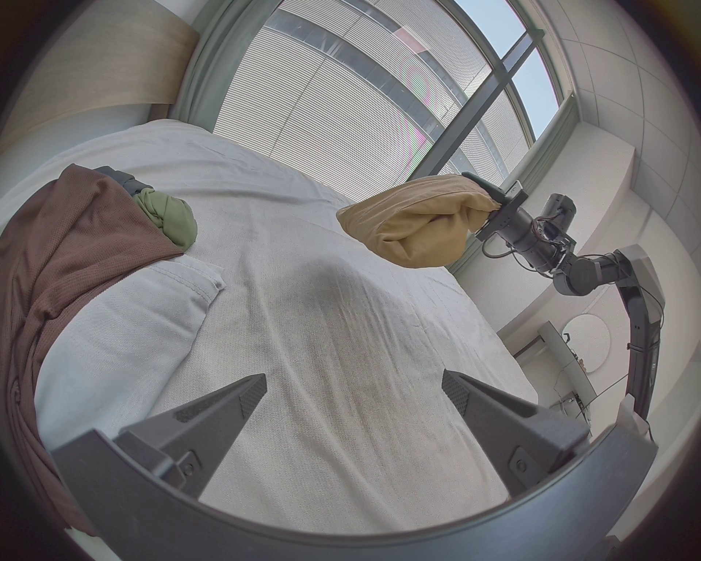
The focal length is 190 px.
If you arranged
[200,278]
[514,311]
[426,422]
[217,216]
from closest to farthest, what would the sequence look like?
[200,278] < [426,422] < [217,216] < [514,311]

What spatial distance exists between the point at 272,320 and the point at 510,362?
104.9cm

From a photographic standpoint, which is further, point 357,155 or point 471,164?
point 471,164

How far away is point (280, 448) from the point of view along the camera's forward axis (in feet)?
0.45

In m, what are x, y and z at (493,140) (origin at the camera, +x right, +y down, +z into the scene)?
(1.183, -1.162, 1.086)

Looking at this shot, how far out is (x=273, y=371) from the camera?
19.2 cm

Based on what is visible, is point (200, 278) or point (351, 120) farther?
point (351, 120)

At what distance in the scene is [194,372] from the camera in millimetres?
140

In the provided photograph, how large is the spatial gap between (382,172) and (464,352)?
122.4cm

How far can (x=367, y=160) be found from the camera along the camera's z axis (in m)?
1.12

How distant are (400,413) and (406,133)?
147.5 centimetres

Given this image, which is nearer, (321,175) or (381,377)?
(381,377)

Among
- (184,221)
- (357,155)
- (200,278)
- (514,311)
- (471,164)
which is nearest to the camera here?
(200,278)

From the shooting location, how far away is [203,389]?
5.33 inches

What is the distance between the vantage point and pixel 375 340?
32.8 centimetres

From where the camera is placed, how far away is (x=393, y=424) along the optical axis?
0.723ft

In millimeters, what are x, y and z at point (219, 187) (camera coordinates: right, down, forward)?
(-312, -226, 371)

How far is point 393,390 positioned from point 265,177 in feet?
2.39

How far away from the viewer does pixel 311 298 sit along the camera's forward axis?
31.1cm

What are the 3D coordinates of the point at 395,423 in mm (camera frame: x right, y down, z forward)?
(64, 199, 222)

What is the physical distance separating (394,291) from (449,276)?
0.86 meters

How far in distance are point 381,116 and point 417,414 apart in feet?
4.65

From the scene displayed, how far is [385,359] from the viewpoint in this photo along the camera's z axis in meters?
0.31
